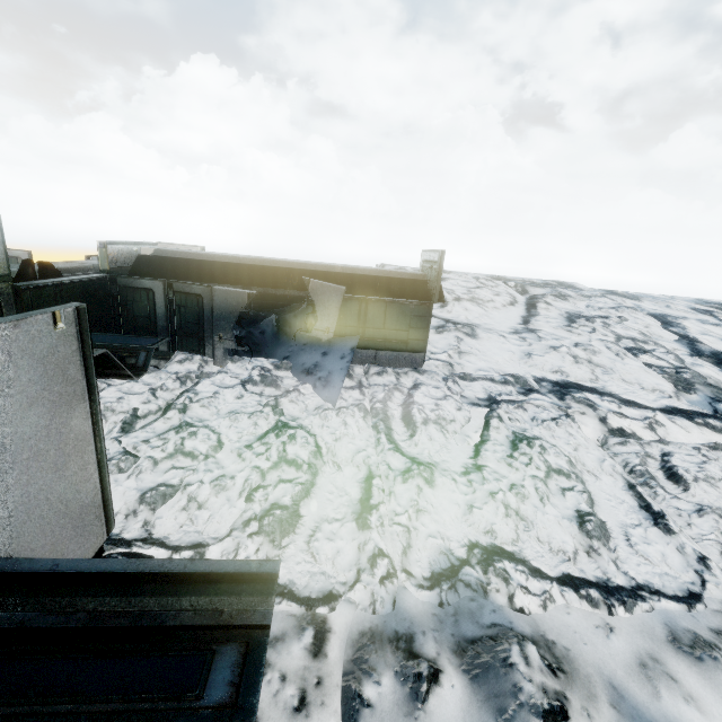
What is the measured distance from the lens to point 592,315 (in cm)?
2183

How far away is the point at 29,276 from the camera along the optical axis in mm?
9180

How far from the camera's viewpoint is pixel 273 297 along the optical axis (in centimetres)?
1609

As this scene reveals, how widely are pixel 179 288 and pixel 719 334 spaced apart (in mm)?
28627

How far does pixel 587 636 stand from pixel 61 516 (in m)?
7.24

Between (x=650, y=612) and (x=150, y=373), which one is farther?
(x=150, y=373)

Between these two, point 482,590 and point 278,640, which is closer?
point 278,640

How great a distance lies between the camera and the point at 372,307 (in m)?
12.6

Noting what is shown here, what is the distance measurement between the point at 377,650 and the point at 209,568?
396cm

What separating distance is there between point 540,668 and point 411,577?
215cm

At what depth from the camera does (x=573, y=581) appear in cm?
641

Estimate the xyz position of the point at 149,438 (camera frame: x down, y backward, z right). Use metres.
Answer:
(1.79, -8.37, -4.90)

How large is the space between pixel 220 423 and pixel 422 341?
24.2 feet

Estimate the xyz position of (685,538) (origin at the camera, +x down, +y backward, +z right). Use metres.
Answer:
(3.70, -7.52, 6.76)

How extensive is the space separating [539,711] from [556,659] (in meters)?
1.10

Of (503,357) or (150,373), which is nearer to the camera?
(150,373)

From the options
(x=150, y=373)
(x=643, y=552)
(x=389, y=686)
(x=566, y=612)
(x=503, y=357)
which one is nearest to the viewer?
(x=389, y=686)

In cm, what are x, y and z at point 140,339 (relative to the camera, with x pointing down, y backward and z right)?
(-53, -873, -534)

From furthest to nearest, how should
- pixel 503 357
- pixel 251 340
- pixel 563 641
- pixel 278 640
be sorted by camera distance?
pixel 503 357 → pixel 251 340 → pixel 563 641 → pixel 278 640

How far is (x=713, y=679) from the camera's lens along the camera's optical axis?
16.7ft

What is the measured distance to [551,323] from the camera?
64.3 ft

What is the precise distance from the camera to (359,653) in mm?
5043

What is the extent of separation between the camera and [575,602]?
6.08 m
